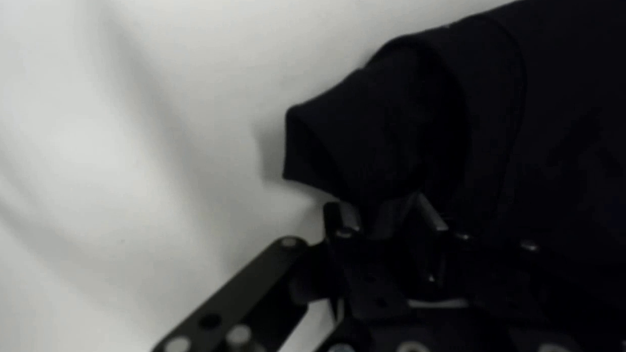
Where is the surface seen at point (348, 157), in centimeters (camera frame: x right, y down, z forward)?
(1.2, -0.6, 12.9)

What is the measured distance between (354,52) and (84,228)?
14.4 cm

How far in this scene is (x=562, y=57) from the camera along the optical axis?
0.14 metres

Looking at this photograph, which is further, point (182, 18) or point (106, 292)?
point (106, 292)

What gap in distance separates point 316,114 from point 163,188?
82 millimetres

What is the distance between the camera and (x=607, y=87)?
0.478ft

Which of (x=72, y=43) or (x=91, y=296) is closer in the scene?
(x=72, y=43)

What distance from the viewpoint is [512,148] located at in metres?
0.15

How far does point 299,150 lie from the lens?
0.14 m

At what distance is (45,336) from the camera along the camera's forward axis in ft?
0.65

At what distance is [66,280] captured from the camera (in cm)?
18.3

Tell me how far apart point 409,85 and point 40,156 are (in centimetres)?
15.3

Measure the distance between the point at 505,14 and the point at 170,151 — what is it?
0.465ft

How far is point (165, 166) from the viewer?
16.2cm

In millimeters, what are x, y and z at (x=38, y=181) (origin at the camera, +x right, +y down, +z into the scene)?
(-119, 2, 161)

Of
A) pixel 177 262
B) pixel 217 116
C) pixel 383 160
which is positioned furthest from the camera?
pixel 177 262

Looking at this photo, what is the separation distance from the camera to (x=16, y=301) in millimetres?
186

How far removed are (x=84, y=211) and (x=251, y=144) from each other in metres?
0.08

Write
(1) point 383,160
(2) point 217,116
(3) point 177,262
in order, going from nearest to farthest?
(1) point 383,160, (2) point 217,116, (3) point 177,262

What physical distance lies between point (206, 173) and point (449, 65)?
0.11 m

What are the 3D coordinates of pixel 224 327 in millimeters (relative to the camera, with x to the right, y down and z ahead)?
(-21, 36, 87)

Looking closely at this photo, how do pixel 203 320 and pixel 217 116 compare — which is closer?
pixel 203 320

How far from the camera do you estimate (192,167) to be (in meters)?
0.16
